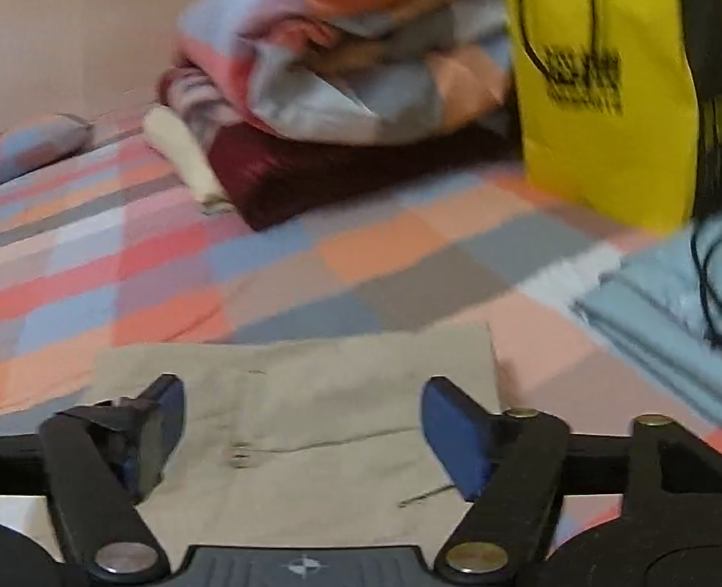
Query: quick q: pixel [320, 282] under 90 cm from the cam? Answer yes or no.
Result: Yes
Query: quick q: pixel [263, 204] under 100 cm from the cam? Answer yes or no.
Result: Yes
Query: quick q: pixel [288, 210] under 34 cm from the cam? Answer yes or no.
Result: No
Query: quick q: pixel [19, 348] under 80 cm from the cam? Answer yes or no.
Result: Yes
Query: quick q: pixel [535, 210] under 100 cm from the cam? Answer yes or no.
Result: Yes
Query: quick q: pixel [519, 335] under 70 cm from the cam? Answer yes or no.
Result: Yes
